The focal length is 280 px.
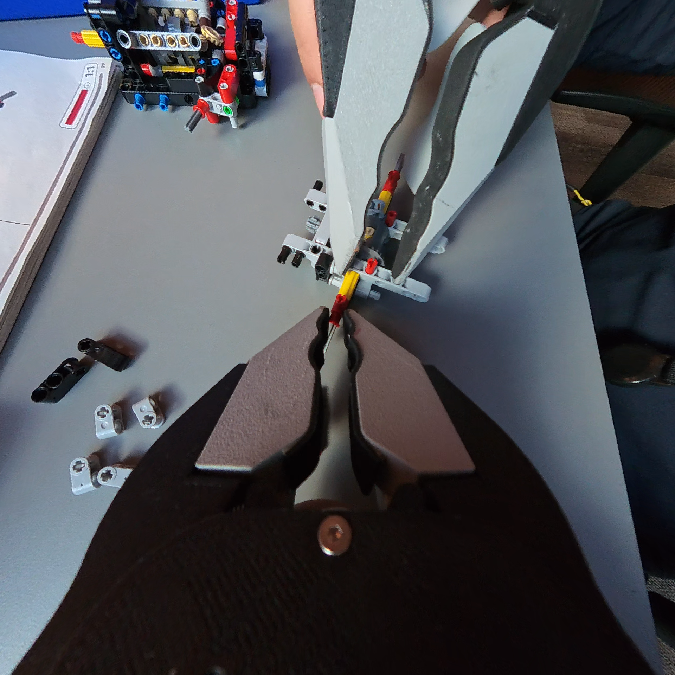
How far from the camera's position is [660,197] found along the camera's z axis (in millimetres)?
1155

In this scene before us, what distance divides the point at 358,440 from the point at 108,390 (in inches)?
5.52

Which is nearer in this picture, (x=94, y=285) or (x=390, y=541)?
(x=390, y=541)

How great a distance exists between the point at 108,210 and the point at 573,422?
300 mm

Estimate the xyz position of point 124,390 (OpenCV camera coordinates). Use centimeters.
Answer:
(-10.8, 2.7, 14.3)

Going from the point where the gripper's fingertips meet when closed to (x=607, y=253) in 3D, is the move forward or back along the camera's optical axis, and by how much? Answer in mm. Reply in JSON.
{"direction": "forward", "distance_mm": 91}

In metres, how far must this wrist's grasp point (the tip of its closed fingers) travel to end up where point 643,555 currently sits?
0.336

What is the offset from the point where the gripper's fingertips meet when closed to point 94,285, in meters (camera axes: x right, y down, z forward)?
(-0.135, -0.014, 0.005)

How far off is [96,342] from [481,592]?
0.579 ft

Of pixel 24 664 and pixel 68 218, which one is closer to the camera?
pixel 24 664

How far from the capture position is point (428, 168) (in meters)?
0.128

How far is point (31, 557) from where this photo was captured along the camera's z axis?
121 mm

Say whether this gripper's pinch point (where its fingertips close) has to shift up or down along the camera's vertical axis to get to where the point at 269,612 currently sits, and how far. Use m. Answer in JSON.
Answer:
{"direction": "down", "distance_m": 0.055}

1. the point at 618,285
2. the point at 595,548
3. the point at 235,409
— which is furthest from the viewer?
the point at 618,285

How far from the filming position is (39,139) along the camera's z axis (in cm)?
17.5

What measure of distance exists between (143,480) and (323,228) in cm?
13.8

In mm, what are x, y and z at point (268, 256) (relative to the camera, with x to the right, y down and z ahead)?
(-42, -50, 173)

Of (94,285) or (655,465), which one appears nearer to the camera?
(94,285)

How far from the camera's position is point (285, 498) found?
0.073m

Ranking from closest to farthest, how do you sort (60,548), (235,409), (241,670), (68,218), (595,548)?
1. (241,670)
2. (235,409)
3. (60,548)
4. (595,548)
5. (68,218)

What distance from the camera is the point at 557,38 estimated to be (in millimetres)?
97

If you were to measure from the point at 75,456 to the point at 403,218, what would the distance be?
0.730 feet

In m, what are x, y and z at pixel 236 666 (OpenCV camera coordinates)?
(-0.013, 0.043, 0.037)

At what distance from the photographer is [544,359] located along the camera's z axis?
17.0 centimetres

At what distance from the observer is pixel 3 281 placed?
14.5cm

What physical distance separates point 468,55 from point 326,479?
0.182 meters

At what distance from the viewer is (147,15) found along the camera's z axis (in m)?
0.178
